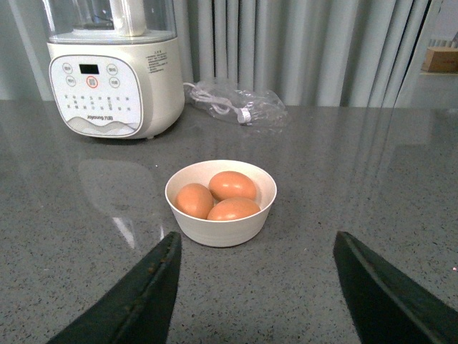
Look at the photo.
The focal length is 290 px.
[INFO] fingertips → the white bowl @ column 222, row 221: 15.9 centimeters
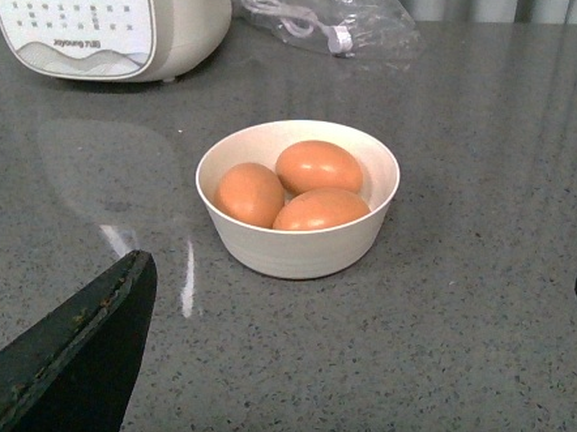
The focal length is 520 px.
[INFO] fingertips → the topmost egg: 22.7 centimeters
